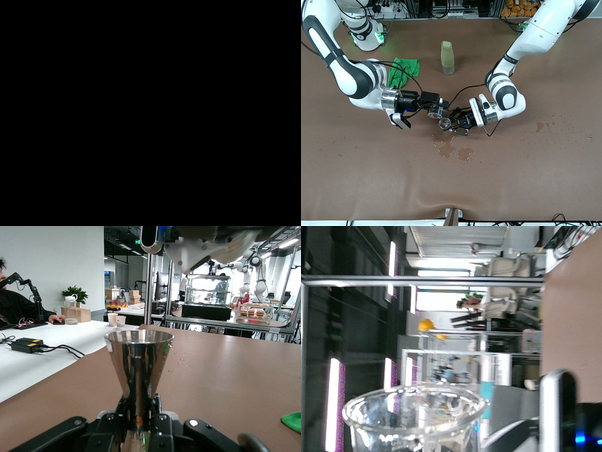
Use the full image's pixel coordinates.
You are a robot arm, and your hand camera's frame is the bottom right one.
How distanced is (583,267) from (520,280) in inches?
17.08

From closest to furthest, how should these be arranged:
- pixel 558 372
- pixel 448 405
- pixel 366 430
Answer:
1. pixel 366 430
2. pixel 448 405
3. pixel 558 372

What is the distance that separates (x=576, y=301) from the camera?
0.949 meters

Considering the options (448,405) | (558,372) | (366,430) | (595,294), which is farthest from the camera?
(595,294)

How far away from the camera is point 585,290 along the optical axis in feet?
2.893

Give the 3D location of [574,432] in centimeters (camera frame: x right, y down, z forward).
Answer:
(10.9, 8.3, 25.2)

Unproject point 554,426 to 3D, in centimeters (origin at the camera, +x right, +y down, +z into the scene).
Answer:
(9.1, 7.7, 25.1)

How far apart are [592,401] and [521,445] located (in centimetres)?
57.0

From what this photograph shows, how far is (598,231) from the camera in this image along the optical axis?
81.6cm

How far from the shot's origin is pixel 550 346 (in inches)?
46.98

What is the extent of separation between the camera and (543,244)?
3.946ft

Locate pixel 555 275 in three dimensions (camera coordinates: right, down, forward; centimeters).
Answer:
(42.2, -25.4, 116.3)

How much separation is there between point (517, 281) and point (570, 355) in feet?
1.578

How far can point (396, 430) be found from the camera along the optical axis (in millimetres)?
93

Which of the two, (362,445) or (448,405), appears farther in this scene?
(448,405)

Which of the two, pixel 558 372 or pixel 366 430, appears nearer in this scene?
pixel 366 430

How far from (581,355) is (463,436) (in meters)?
0.890

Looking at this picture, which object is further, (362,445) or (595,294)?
(595,294)

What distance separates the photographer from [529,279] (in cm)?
132.3

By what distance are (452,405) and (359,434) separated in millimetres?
47

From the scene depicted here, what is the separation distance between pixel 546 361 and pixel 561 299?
29.2cm

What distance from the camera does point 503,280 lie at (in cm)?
131.8

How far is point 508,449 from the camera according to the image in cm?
33.5
